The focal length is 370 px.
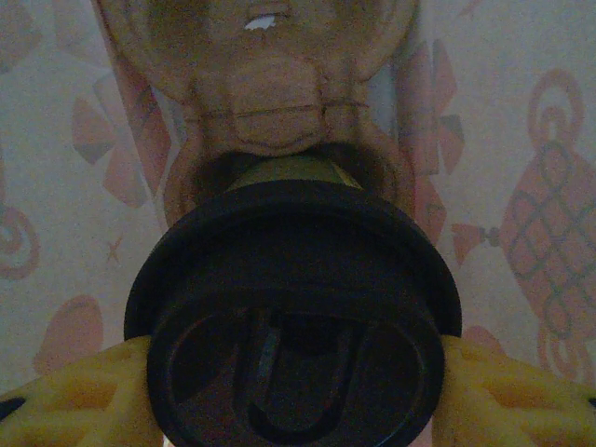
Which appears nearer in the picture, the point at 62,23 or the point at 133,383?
the point at 133,383

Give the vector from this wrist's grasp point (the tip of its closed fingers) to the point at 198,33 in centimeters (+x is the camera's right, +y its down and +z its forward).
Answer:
(-3.9, -10.5, 4.1)

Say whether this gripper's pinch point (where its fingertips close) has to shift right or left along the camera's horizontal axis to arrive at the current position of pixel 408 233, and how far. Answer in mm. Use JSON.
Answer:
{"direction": "right", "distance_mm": 23}

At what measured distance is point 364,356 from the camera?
0.074 meters

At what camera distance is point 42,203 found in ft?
0.268

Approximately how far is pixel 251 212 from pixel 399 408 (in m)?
0.053

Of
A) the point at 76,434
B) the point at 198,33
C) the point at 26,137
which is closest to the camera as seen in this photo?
the point at 76,434

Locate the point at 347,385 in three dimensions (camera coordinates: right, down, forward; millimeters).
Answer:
(10, 35, 77)

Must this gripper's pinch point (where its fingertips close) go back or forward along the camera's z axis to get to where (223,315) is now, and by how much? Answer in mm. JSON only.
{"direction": "back", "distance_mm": 24}

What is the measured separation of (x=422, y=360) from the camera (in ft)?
0.234

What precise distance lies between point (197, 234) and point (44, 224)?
0.122 ft

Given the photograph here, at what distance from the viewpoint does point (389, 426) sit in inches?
3.18

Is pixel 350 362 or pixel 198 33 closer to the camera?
pixel 350 362

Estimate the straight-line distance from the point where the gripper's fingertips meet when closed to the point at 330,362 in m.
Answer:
0.020

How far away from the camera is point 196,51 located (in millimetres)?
132

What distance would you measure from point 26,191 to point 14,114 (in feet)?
0.054

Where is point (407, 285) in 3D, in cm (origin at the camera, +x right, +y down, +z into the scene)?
(2.1, 1.3, 7.3)

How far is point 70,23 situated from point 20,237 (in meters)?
0.059

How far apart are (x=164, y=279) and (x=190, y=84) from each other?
0.077 metres

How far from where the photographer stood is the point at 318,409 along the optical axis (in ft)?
0.261

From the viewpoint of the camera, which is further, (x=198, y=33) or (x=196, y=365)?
(x=198, y=33)

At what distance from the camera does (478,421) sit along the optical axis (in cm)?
5.9

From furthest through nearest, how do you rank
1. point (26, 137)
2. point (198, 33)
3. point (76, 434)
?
point (198, 33) → point (26, 137) → point (76, 434)

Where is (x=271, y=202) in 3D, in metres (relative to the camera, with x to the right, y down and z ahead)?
(-0.006, -0.004, 0.075)

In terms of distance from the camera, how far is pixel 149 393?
6.5 cm

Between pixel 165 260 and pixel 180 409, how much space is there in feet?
0.101

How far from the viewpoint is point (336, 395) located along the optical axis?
0.256 ft
